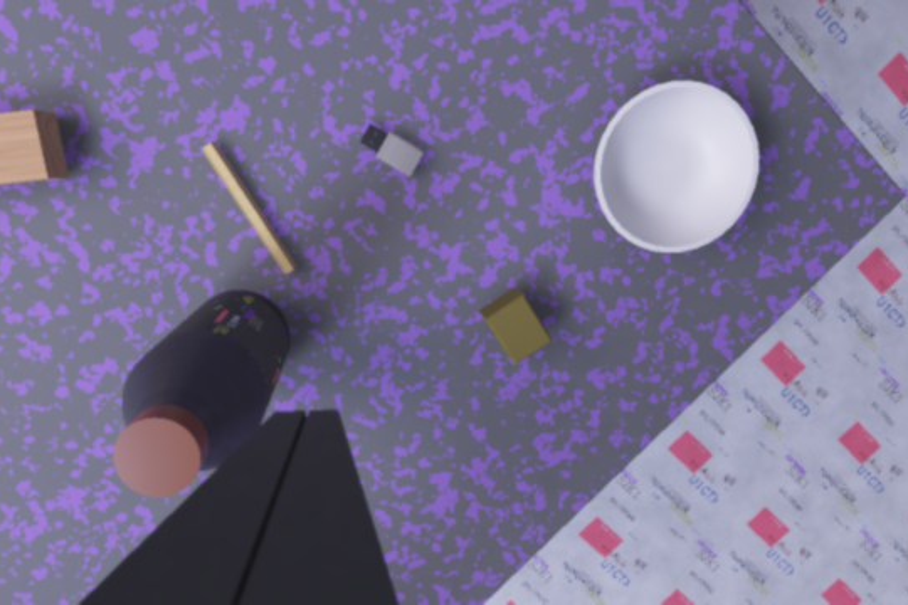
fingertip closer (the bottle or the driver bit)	the bottle
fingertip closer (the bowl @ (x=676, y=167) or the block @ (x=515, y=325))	the block
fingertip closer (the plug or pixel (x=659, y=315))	the plug
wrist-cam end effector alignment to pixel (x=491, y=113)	right by 2.6 inches, up by 1.8 inches
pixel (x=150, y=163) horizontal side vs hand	left
